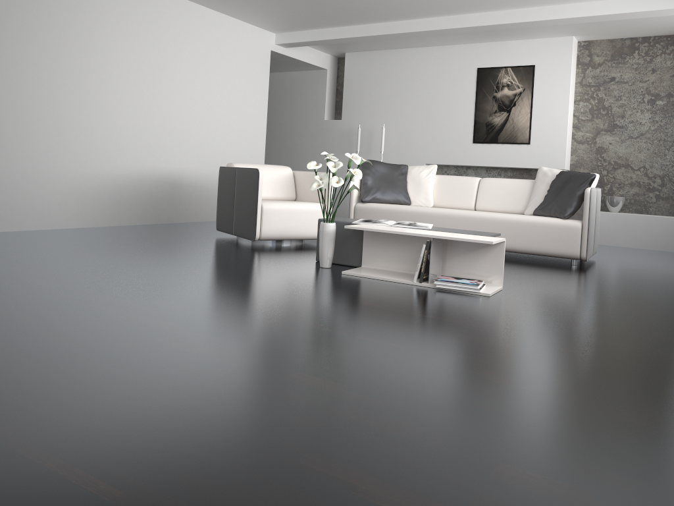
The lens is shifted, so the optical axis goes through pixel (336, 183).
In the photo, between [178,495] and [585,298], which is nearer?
[178,495]

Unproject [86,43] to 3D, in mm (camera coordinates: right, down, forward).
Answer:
(-2361, -1314, 5462)

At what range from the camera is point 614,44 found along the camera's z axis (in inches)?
279

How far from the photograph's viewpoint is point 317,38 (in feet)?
24.5

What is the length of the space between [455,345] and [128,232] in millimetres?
3943

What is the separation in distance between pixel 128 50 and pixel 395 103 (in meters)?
3.86

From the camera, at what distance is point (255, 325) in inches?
94.3

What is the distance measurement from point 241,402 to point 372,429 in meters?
0.37

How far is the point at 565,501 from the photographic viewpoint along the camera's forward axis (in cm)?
119

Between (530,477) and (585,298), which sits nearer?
(530,477)

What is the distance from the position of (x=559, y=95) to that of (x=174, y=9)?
4.67 m

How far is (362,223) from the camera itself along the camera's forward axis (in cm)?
398

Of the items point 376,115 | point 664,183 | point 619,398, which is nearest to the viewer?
point 619,398

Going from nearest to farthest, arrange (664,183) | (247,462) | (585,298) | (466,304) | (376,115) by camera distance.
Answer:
(247,462) < (466,304) < (585,298) < (664,183) < (376,115)

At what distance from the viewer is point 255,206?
4.84 metres

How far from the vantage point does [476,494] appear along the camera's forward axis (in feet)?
3.92

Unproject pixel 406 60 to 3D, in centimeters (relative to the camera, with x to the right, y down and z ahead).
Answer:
(99, -175, 826)

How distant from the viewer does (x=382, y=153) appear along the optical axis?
807 cm

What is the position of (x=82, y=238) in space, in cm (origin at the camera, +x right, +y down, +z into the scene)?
(-211, 45, 480)

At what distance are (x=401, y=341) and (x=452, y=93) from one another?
603cm

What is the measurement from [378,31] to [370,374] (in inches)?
224

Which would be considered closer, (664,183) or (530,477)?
(530,477)

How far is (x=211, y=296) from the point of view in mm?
2890
